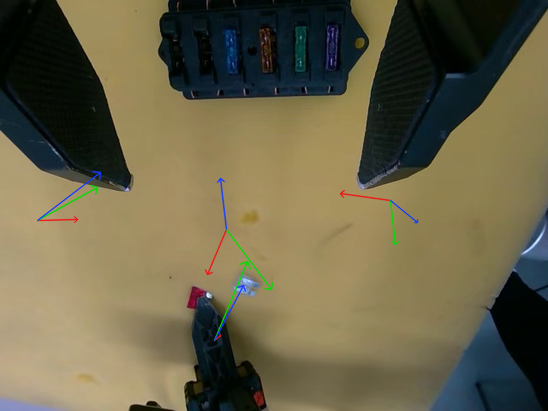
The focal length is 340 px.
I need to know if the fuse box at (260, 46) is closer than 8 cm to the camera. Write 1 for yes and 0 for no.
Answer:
0
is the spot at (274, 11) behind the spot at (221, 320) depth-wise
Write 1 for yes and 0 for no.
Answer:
0
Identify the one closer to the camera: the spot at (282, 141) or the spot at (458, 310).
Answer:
The spot at (282, 141)
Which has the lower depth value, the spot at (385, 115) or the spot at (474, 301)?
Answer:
The spot at (385, 115)
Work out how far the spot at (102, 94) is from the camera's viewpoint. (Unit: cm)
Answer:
8.9 cm
